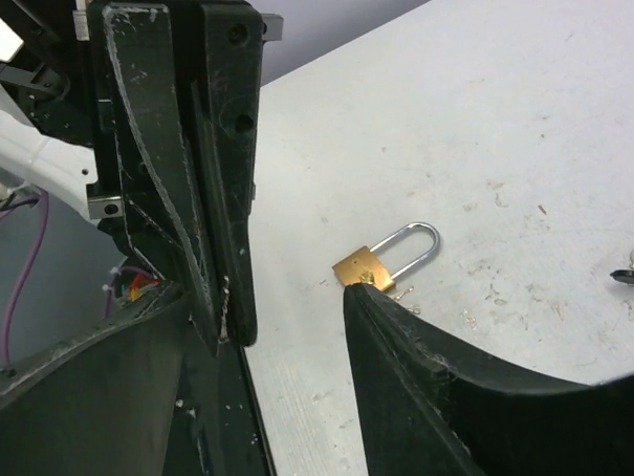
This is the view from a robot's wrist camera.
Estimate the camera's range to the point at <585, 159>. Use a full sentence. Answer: The camera sees the point at <585, 159> at a depth of 50.4 cm.
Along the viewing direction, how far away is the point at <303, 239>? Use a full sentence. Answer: Along the camera's viewing axis, the point at <303, 239> is 55.0 cm out.
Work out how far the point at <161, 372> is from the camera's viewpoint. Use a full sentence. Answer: Seen from the camera, the point at <161, 372> lies at a depth of 11.4 cm.
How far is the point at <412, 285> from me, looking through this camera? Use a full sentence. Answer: The point at <412, 285> is at a depth of 48.5 cm.
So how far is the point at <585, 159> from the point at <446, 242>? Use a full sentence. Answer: The vector from the point at <585, 159> to the point at <446, 242> has a length of 16.9 cm.
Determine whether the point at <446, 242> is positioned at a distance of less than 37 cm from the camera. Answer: no
